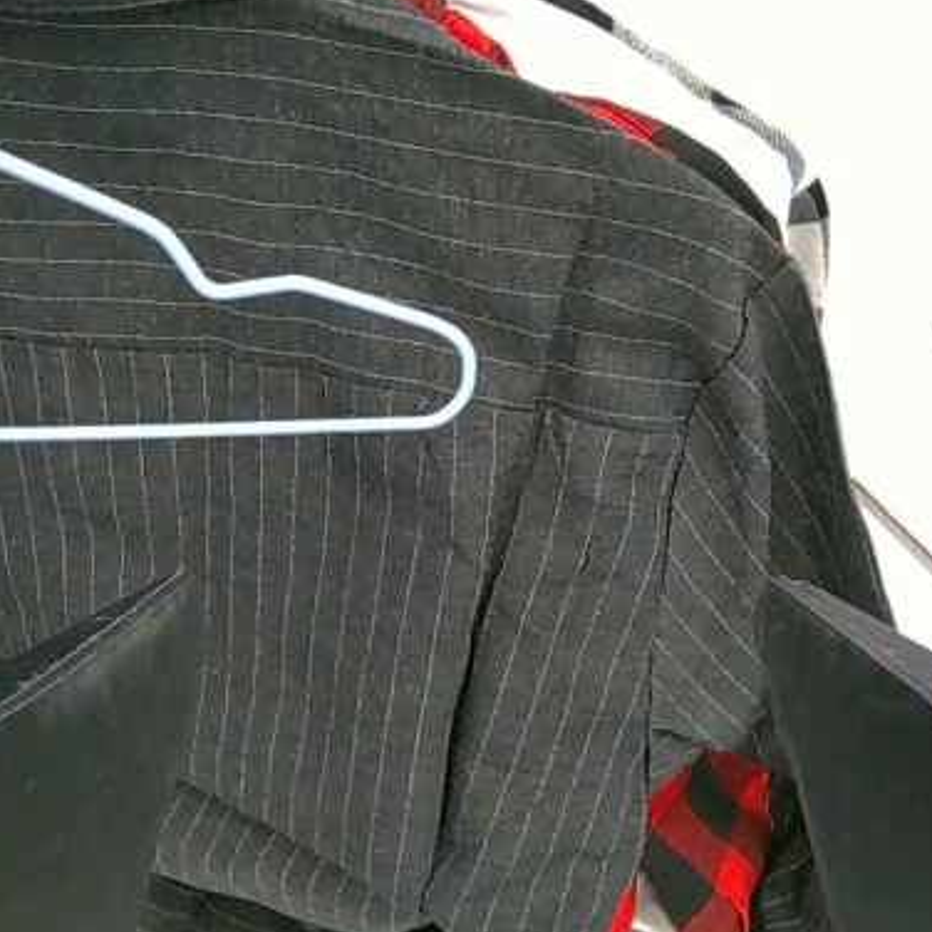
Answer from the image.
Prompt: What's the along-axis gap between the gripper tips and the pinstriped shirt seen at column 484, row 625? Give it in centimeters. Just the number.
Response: 9.0

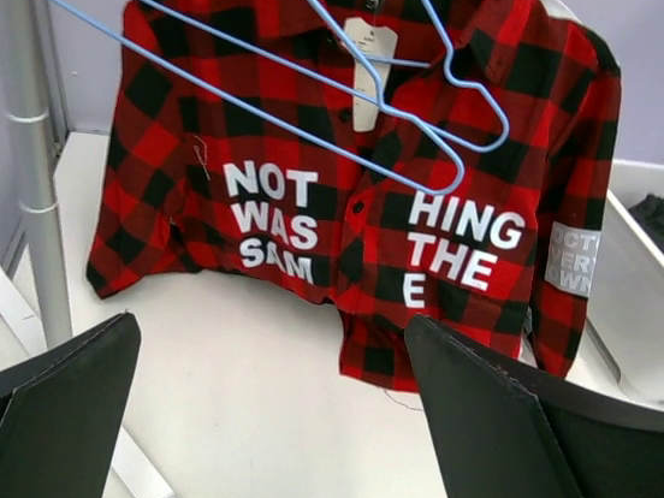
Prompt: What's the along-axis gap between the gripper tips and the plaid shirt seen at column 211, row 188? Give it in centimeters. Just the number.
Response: 30.1

